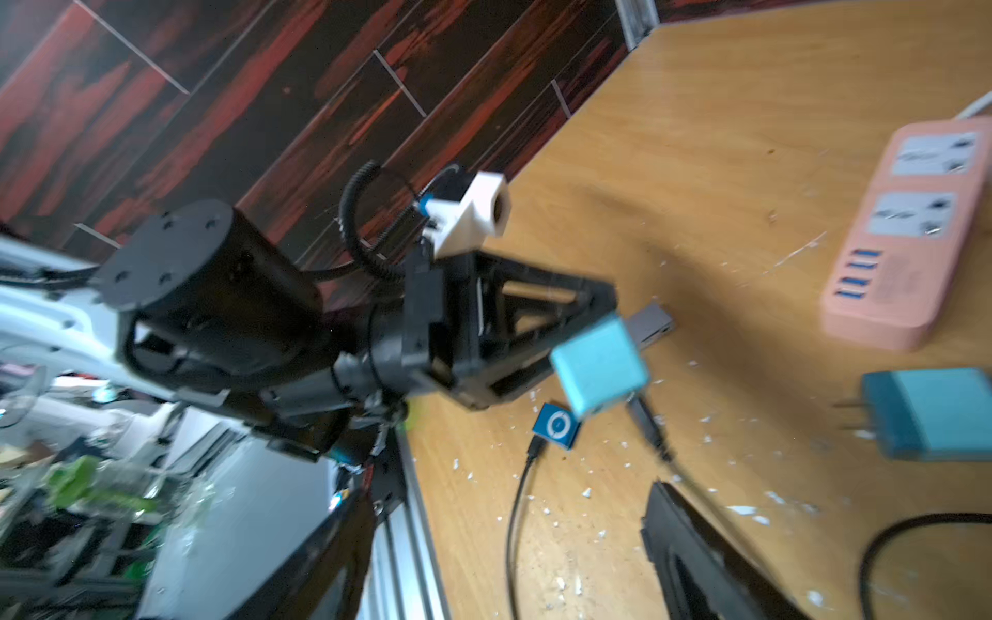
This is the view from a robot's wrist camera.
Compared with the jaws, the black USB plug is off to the right.
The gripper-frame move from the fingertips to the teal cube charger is 40 millimeters to the right, 2 millimeters up and 59 millimeters forward.
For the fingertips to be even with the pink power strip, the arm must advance 153 millimeters.
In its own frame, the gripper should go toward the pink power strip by 255 millimeters to the right and 28 millimeters up.
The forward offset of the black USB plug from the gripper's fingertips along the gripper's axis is 151 millimeters.
